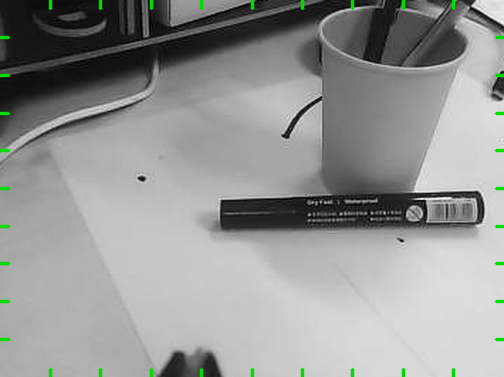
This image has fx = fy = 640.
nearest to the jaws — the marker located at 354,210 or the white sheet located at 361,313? the white sheet
